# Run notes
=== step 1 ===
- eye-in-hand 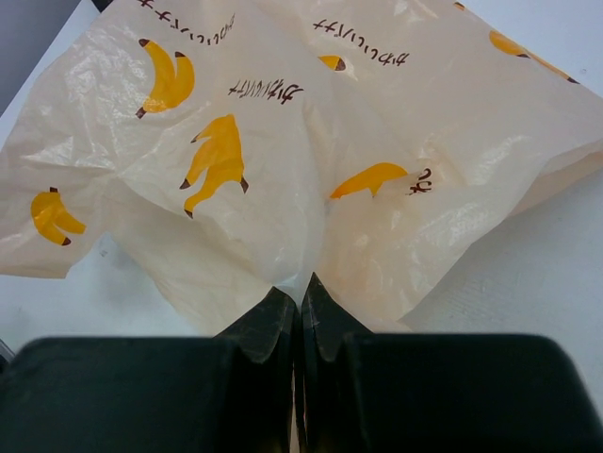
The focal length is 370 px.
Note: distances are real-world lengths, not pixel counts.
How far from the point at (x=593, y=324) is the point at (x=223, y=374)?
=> 12.3 in
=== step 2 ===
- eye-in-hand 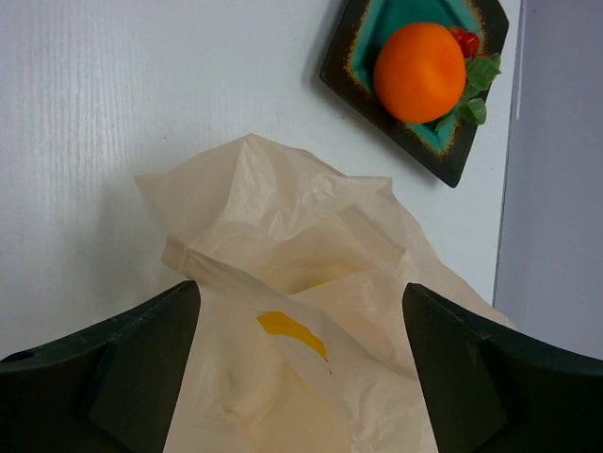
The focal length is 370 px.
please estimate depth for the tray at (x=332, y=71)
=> 10.6 in
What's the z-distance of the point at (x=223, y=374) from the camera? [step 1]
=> 1.3 in
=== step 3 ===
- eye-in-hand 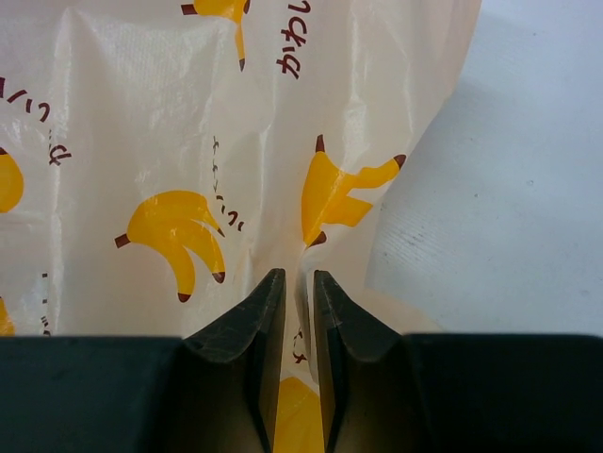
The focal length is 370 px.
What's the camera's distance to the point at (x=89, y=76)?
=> 9.0 in
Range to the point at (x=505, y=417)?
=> 1.0 in
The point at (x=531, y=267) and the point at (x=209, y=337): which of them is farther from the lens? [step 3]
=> the point at (x=531, y=267)
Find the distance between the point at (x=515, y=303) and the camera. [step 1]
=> 10.5 in
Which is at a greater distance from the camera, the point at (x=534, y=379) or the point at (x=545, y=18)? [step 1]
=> the point at (x=545, y=18)
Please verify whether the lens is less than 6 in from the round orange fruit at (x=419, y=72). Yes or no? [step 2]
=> no
